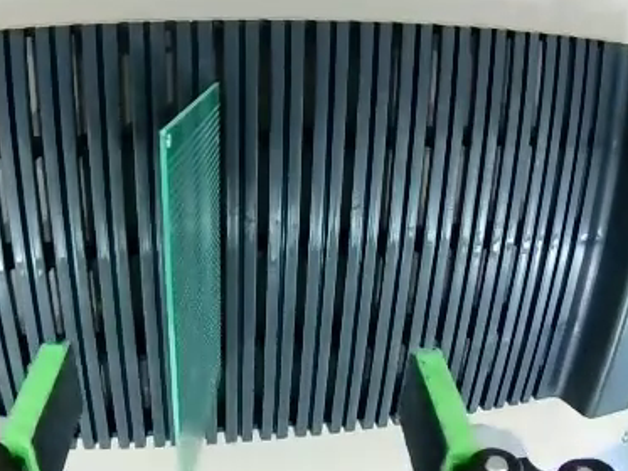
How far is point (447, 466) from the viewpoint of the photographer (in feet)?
0.37

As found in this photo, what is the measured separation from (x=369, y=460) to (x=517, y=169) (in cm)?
17.2

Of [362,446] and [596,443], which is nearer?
[362,446]

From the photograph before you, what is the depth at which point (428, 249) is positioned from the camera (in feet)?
0.79

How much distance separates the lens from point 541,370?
0.29 metres

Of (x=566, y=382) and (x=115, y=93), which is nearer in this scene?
(x=115, y=93)

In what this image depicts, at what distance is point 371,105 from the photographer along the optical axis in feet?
0.71

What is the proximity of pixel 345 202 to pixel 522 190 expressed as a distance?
0.08m

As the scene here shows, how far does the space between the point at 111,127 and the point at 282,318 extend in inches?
3.98

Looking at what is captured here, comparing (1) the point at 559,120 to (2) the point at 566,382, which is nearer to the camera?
(1) the point at 559,120

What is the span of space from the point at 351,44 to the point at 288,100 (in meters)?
0.03

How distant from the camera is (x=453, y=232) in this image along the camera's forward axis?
0.24 m

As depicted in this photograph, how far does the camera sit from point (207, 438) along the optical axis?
256mm

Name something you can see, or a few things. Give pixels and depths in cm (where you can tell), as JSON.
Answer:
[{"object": "BCB", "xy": [189, 263]}, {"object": "rack", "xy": [452, 229], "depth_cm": 24.0}]

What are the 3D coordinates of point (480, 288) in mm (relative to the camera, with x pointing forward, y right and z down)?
(258, 73, 24)

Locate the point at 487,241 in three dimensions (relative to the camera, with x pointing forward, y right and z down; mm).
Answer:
(249, 74, 3)

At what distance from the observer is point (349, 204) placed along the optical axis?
228mm

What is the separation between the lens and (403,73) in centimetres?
21.2
